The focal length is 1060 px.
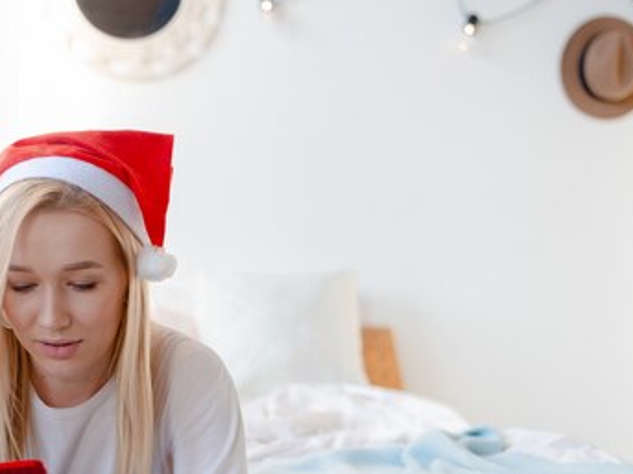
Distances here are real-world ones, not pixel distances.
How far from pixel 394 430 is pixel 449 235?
1.40 m

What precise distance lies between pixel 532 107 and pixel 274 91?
91 centimetres

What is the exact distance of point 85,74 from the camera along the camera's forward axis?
342 cm

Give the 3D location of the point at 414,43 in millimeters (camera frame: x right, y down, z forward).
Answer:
(327, -654, 3687)

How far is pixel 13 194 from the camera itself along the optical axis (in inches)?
48.6

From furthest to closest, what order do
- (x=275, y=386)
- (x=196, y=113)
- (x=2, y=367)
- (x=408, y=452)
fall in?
(x=196, y=113) → (x=275, y=386) → (x=408, y=452) → (x=2, y=367)

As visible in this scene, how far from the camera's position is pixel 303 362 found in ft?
9.90

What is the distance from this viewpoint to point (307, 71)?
3605mm

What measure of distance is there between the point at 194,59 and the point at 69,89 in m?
0.42

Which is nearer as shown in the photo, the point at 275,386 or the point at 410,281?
the point at 275,386

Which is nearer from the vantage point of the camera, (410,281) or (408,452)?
(408,452)

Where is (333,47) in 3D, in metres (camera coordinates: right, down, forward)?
(0.05, -0.64, 3.63)

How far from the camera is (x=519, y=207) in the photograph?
376 cm

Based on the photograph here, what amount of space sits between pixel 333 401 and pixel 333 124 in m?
1.25

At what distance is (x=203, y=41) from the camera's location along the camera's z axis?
351 cm

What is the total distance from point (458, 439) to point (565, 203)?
1737 millimetres

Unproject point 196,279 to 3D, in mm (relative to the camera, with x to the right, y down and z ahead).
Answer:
(-366, 129, 3237)

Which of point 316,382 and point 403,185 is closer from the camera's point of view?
point 316,382

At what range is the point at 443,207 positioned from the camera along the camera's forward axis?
3697mm

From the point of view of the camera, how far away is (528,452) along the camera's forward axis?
7.13 feet

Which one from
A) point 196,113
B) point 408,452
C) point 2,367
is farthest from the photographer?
point 196,113

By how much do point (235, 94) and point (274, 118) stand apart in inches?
6.0

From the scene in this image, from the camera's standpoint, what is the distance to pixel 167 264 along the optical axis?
1287 mm
